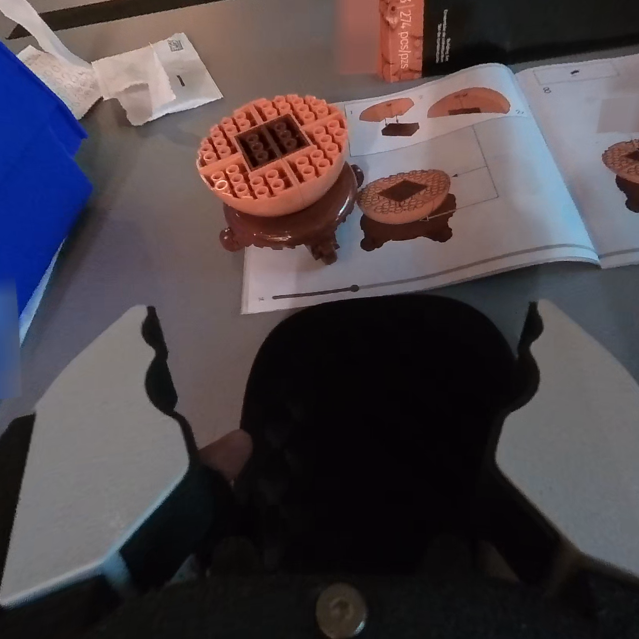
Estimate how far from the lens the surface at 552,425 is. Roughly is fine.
3 inches, roughly.
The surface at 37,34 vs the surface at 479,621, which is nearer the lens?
Should be the surface at 479,621.
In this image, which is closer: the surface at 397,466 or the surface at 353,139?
The surface at 397,466 is closer to the camera.
